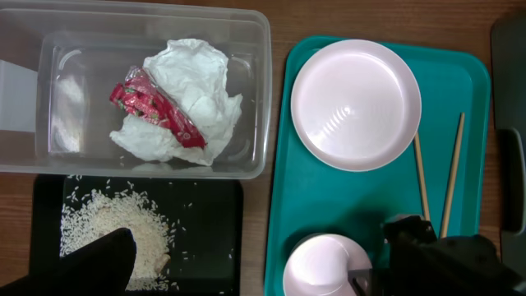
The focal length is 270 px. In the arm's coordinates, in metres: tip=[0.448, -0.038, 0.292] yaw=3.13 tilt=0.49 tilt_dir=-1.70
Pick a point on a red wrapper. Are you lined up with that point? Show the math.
Red wrapper: pixel (140, 98)
Spot straight below the gripper: (251, 178)
Gap right in the image ≈ -0.146 m
Gap up in the image ≈ 0.106 m
Image right, in the arm's axes = (cos(yaw), sin(yaw)) = (cos(3.13), sin(3.13)) = (-1.000, 0.012)
Image up, in the arm's axes = (-sin(yaw), cos(yaw)) = (-0.012, -1.000)
Move = gap right × image right + gap up × image up = -0.146 × (-1.000, 0.012) + 0.106 × (-0.012, -1.000) = (0.145, -0.108) m
New position = tip + move = (0.448, -0.038) + (0.145, -0.108) = (0.593, -0.146) m
Length of the move = √(0.145² + (-0.108)²) = 0.181 m
Lined up (within 0.02 m)? 0.181 ≥ 0.02, so no
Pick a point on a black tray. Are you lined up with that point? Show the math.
Black tray: pixel (205, 275)
Spot straight below the gripper: (251, 178)
Gap right in the image ≈ -0.064 m
Gap up in the image ≈ -0.141 m
Image right, in the arm's axes = (cos(yaw), sin(yaw)) = (cos(3.13), sin(3.13)) = (-1.000, 0.012)
Image up, in the arm's axes = (-sin(yaw), cos(yaw)) = (-0.012, -1.000)
Move = gap right × image right + gap up × image up = -0.064 × (-1.000, 0.012) + (-0.141) × (-0.012, -1.000) = (0.066, 0.140) m
New position = tip + move = (0.448, -0.038) + (0.066, 0.140) = (0.514, 0.102) m
Length of the move = √(0.066² + 0.140²) = 0.155 m
Lined up (within 0.02 m)? 0.155 ≥ 0.02, so no
